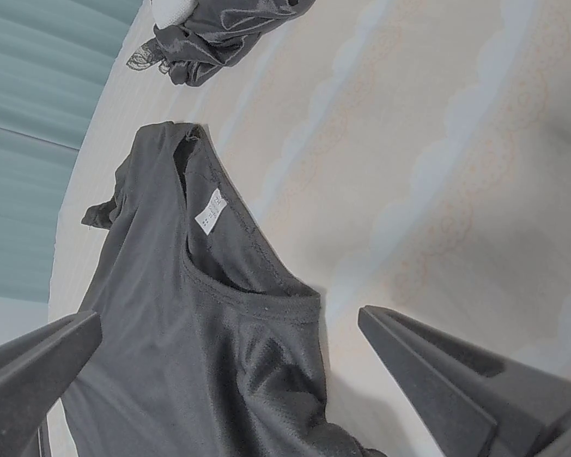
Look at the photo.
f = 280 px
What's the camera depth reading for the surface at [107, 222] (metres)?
0.363m.
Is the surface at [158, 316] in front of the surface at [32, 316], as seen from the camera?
Yes.
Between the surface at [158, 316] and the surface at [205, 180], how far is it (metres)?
0.131m.
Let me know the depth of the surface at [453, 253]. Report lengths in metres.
0.105m.
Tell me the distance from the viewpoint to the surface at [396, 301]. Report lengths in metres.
0.118m.
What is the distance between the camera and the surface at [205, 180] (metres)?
0.222m.
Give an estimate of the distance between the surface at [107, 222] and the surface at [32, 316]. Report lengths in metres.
2.551m.
